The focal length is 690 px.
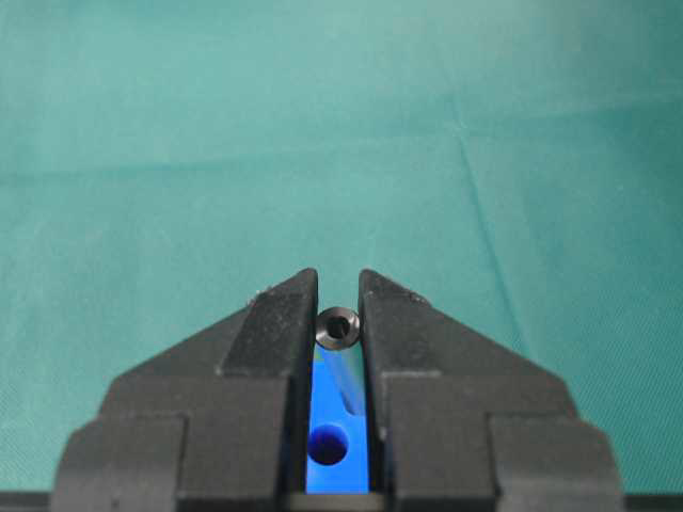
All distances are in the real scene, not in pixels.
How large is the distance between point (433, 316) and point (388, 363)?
20 mm

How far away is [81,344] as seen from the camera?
0.956 feet

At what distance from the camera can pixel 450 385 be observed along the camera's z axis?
0.093 m

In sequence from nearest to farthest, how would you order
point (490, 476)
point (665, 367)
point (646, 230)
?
point (490, 476)
point (665, 367)
point (646, 230)

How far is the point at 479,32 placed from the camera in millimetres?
390

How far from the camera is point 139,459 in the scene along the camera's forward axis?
7.8 cm

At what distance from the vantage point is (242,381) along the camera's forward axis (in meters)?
0.094

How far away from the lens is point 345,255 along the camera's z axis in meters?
0.314

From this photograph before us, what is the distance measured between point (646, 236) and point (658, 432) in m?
0.094

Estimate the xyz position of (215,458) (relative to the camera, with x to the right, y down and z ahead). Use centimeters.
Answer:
(-1.4, 2.2, 7.8)

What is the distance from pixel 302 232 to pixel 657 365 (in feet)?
0.531

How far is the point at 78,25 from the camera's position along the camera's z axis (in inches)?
15.60

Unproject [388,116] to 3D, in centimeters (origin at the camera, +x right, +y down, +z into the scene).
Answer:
(2.7, -7.7, 35.8)

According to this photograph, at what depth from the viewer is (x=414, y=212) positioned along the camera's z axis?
0.326 m

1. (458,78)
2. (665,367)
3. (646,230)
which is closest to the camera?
(665,367)

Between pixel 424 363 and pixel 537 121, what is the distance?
0.932 ft

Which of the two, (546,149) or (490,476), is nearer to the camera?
(490,476)

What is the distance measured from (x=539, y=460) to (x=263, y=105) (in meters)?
0.310

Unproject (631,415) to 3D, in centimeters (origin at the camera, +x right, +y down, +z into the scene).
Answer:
(11.5, 5.9, 27.2)

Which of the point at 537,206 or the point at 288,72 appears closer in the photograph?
the point at 537,206

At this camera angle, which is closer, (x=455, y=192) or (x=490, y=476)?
(x=490, y=476)

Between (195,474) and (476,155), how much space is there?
290mm

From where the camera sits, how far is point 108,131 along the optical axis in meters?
0.354
